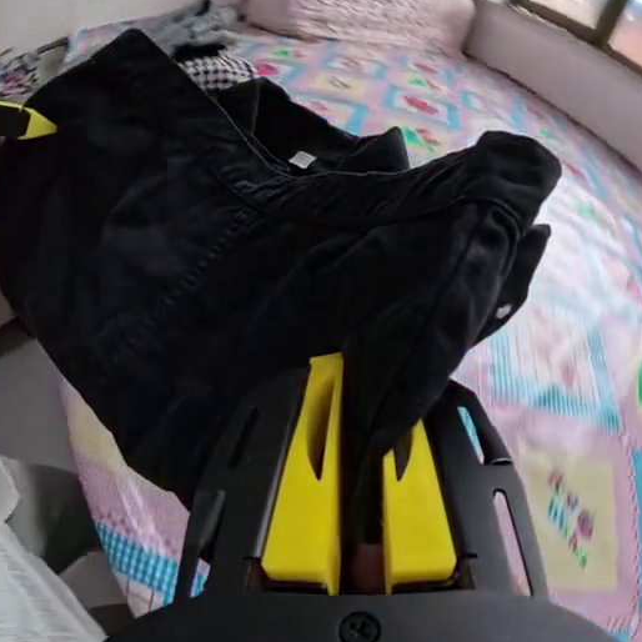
If I'm looking through this camera, how far away is the surface at (510, 381), in m? Roughly is fine.

0.47 meters

So which is further, the surface at (523, 73) or the surface at (583, 347)?

the surface at (523, 73)

I wonder if the surface at (566, 227) is further away from the camera than the surface at (556, 395). Answer yes or no.

yes

Give me the depth of the surface at (150, 557). Report lengths in m. Roughly is fine.

0.28 meters

